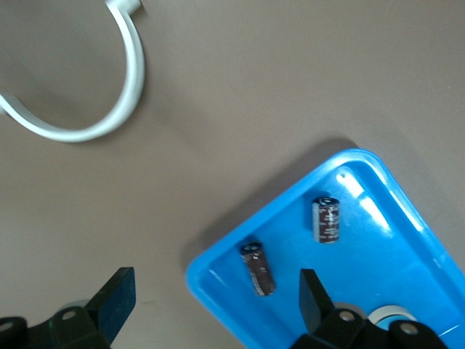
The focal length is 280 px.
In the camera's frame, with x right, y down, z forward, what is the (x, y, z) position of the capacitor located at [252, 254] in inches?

(0.8, 3.5, 12.8)

